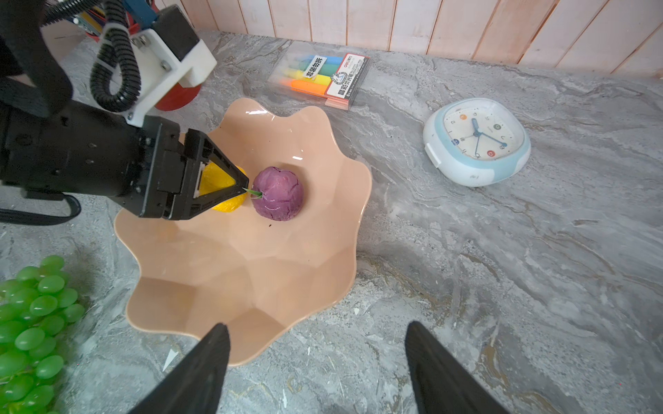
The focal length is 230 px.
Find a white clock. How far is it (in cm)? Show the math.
Location: (477, 145)
Opposite edges: (456, 102), (496, 181)
Apparent span = sqrt((496 - 456)**2 + (181 - 102)**2) = 89 px
True span ~ 9.7 cm
Distance from the camera = focal length * true span / apparent span = 230 * 9.7 / 89 = 25.1 cm
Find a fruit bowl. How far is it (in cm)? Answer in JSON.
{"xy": [245, 270], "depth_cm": 25.5}
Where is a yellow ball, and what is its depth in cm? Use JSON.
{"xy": [215, 180], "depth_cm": 23.5}
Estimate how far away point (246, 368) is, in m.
0.23
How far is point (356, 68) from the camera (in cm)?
35.0
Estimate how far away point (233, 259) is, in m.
0.26
